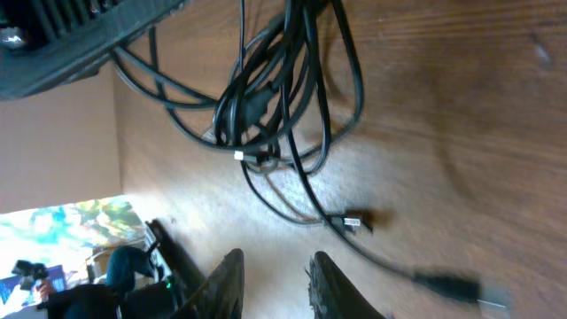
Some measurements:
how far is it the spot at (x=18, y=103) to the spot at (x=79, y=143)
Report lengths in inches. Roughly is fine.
They're about 6 in apart.
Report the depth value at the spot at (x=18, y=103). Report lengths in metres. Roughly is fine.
Around 0.67 m.
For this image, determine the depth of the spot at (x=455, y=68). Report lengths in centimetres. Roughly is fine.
I'd say 12 cm.
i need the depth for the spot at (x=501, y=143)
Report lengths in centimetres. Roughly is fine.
The camera is 11 cm from the spot at (x=501, y=143).
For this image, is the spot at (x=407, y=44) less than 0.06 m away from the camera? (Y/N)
N
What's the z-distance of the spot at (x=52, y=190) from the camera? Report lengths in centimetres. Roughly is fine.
Maybe 74 cm.
